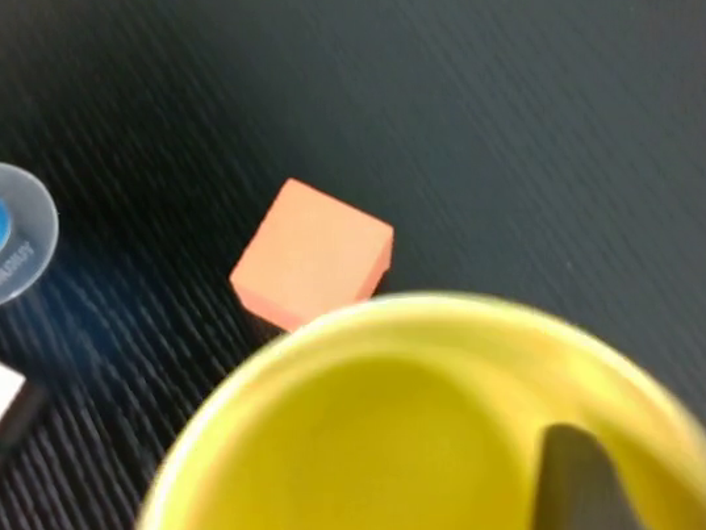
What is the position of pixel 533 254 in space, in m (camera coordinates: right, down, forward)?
(0.059, -0.003, 0.264)

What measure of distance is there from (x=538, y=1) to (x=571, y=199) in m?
0.078

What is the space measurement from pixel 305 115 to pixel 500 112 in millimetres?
68

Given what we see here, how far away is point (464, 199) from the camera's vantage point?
0.887 feet

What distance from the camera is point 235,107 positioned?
0.916 feet

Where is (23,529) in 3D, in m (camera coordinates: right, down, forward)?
(-0.098, 0.079, 0.237)

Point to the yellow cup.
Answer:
(371, 463)

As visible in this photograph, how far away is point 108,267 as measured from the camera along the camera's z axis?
0.262m

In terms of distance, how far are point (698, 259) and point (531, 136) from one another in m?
0.068

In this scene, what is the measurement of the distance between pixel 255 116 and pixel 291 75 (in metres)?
0.020

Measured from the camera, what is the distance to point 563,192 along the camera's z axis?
27.2 centimetres

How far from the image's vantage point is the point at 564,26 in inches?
11.47

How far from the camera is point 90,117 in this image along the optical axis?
278 millimetres

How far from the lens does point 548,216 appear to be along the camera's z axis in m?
0.269

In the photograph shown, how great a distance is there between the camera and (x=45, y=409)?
24.9 cm
